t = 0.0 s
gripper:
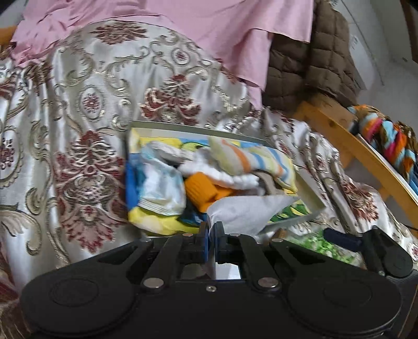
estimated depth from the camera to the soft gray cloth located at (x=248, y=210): 18.2 centimeters
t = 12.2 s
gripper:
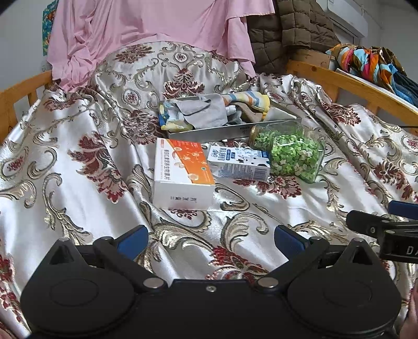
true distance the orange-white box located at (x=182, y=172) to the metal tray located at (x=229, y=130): 20.3 centimeters
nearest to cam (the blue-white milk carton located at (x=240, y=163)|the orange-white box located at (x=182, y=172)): the orange-white box
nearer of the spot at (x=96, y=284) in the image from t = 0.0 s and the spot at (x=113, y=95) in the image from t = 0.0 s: the spot at (x=96, y=284) in the image from t = 0.0 s
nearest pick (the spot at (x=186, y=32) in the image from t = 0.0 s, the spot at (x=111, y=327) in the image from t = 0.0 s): the spot at (x=111, y=327) in the image from t = 0.0 s
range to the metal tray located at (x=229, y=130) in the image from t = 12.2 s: 40.6 centimeters
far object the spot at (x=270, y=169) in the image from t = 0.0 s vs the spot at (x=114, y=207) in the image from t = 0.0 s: the spot at (x=270, y=169) in the image from t = 0.0 s
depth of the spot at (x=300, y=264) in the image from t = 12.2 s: 6.8 centimeters
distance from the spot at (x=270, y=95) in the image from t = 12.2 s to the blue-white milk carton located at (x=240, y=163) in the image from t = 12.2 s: 45.1 centimeters
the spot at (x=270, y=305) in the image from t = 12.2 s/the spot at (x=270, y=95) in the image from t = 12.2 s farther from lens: the spot at (x=270, y=95) in the image from t = 12.2 s
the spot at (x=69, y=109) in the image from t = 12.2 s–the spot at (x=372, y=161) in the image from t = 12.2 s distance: 68.7 centimeters
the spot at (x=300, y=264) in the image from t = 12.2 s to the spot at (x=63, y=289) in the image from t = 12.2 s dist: 9.0 centimeters
